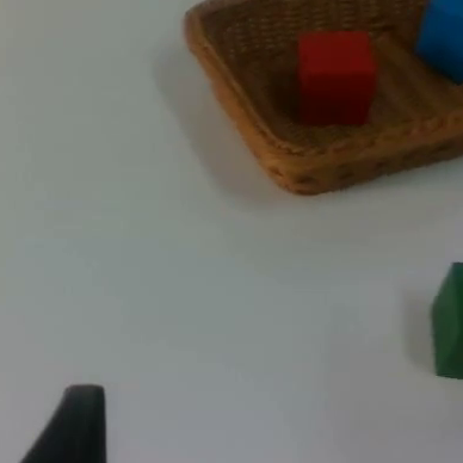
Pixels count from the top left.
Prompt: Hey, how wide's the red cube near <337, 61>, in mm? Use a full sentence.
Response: The red cube near <337, 61> is roughly 52 mm across.

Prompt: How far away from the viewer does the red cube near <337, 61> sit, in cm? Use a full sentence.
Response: The red cube near <337, 61> lies at roughly 52.9 cm from the camera.

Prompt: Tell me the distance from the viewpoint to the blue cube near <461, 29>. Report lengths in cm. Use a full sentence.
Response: The z-distance from the camera to the blue cube near <461, 29> is 55.6 cm.

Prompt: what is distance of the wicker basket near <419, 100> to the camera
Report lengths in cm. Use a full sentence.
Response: The wicker basket near <419, 100> sits 57.3 cm from the camera.

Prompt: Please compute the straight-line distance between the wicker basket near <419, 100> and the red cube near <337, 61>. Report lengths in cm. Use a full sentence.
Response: The segment joining the wicker basket near <419, 100> and the red cube near <337, 61> has a length of 9.0 cm.

